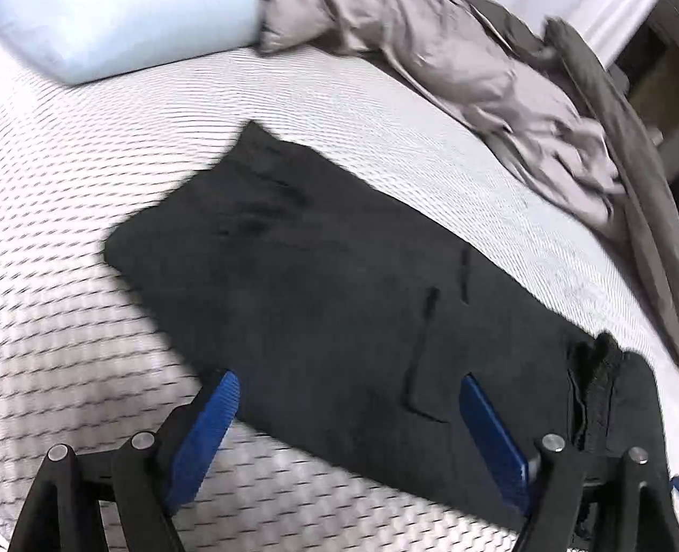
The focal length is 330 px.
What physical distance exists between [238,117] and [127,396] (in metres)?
0.286

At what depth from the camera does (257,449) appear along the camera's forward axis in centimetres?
14.6

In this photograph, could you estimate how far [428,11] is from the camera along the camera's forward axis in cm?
56.0

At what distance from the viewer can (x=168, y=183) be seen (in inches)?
8.56

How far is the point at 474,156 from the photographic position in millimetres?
510

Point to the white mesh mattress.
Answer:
(36, 291)

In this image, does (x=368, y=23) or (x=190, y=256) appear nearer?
(x=190, y=256)

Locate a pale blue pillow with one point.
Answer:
(122, 18)

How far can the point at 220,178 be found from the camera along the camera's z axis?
0.229 meters

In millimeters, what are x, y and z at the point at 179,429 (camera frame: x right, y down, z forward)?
(-44, 42, 76)

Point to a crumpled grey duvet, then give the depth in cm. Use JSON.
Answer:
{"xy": [491, 72], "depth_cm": 51.7}

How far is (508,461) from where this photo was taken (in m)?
0.068

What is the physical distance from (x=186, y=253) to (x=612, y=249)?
0.912 meters

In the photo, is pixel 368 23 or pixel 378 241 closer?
pixel 378 241

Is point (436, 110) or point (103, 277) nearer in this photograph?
point (103, 277)

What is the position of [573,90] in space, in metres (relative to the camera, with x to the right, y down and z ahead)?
(0.604, -0.494, 0.599)

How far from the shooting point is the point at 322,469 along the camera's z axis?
15.1 cm

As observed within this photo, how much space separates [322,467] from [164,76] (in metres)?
0.424

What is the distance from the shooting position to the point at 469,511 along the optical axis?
0.528 ft

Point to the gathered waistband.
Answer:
(596, 377)

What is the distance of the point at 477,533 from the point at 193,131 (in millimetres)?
395
